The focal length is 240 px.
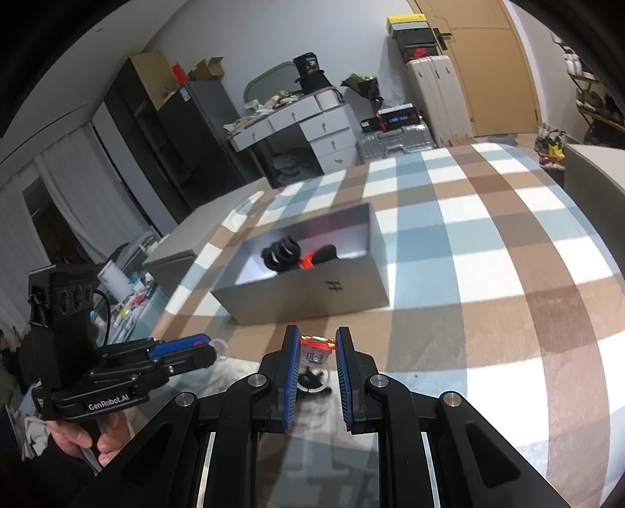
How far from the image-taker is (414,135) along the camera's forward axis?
1.152 m

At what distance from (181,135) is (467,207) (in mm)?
2346

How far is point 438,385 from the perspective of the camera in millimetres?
143

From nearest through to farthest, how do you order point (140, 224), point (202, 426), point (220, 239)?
point (202, 426) → point (220, 239) → point (140, 224)

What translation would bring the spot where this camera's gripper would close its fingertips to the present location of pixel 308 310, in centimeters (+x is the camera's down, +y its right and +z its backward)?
(0.3, -1.2, -10.9)

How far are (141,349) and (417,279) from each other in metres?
0.273

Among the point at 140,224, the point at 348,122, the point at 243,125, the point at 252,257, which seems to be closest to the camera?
the point at 252,257

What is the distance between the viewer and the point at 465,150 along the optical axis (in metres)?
0.404

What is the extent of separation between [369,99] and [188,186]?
1.997 m

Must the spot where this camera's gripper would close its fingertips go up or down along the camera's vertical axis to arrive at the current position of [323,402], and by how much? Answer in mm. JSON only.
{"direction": "down", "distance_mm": 68}

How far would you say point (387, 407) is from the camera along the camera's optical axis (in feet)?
0.211

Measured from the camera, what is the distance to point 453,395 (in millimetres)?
65

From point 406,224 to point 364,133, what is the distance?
1.364 metres

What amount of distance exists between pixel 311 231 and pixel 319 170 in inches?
68.77

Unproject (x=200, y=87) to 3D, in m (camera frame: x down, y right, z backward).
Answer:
(-1.607, -1.032, -1.455)

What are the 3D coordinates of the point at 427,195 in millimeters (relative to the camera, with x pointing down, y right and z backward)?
(-116, 167, -331)

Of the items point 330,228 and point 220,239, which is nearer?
point 330,228

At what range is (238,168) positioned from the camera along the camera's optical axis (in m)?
1.866

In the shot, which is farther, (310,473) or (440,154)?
(440,154)

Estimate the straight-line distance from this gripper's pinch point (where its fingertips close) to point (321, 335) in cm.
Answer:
9.9

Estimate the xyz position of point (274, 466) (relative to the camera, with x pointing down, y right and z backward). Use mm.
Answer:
(152, -35, -139)

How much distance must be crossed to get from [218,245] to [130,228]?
3252 millimetres

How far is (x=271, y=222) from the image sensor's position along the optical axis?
50.4 cm

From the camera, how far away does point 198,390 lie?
0.750ft

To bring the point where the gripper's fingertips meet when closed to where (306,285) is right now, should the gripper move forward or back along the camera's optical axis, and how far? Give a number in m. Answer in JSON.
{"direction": "forward", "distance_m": 0.085}

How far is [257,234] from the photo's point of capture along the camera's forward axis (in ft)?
1.618

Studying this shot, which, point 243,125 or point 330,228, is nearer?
point 330,228
